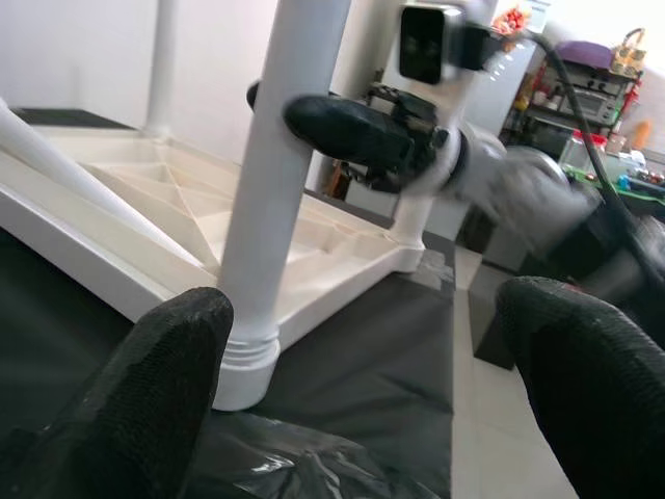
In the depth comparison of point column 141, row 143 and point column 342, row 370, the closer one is point column 342, row 370.
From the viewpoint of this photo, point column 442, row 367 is 15.0 in away.
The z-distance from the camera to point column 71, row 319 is 11.8 in.
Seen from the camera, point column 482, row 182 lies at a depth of 12.6 in.
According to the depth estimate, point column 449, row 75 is 10.6 in from the camera.
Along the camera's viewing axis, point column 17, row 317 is 11.3 in out.
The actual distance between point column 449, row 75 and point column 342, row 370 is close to 9.0 in.
